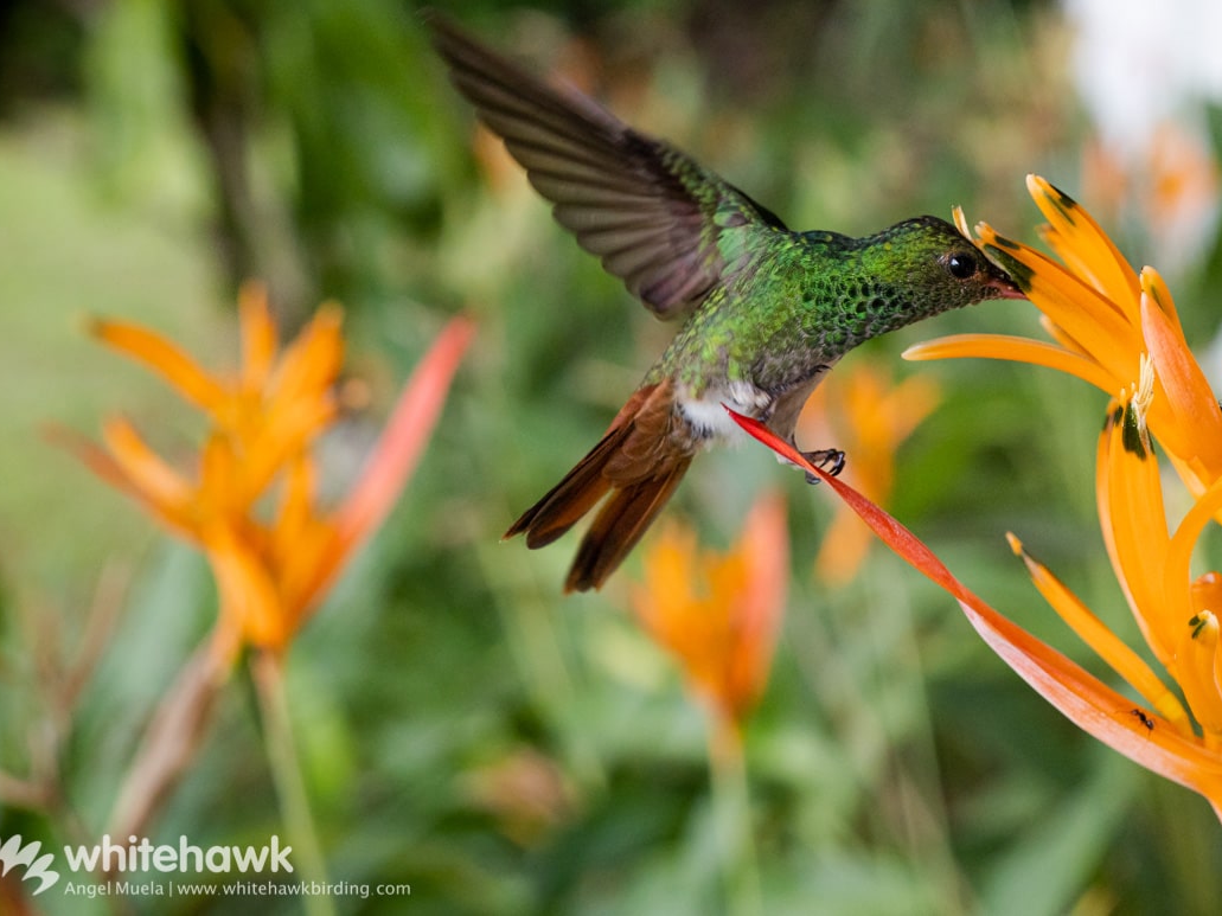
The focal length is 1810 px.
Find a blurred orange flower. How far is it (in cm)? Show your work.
Pixel: (267, 461)
Edges: (203, 549), (458, 319)
Size in pixels = √((458 - 203)² + (549 - 319)²) = 343 px
Actual size ≈ 5.8 cm
Distance = focal length · actual size / size in pixels = 1810 · 5.8 / 343 = 30.6 cm
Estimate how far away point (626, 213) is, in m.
0.261
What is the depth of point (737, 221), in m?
0.257
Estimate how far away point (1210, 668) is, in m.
0.188
